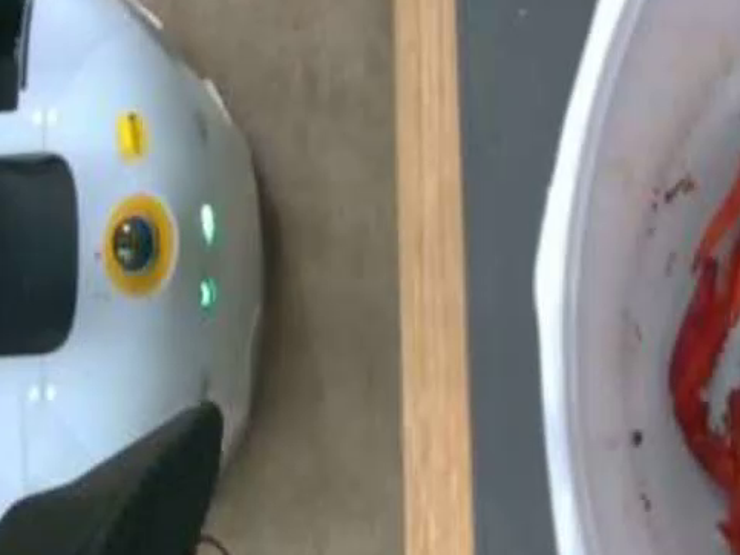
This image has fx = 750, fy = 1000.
Input: Let me know how far beyond the spot at pixel x=638, y=517 the spot at pixel x=13, y=311 sits along the viewing direction. Report lengths in centimetres. Roughly is fine. Answer in a sentence.
Output: Depth-wise, the spot at pixel x=13, y=311 exceeds the spot at pixel x=638, y=517 by 64cm.
Input: Which of these two is further from the camera: the spot at pixel x=115, y=216, the spot at pixel x=641, y=181? Answer in a sentence.
Output: Measured from the camera, the farther of the spot at pixel x=115, y=216 and the spot at pixel x=641, y=181 is the spot at pixel x=115, y=216.
Input: Distance from camera to the spot at pixel x=343, y=494 minus distance to the spot at pixel x=445, y=377: what is it? Report lengths in centimetres. Roughly is fine. Answer in a sentence.
Output: The extra depth of the spot at pixel x=343, y=494 over the spot at pixel x=445, y=377 is 83cm.
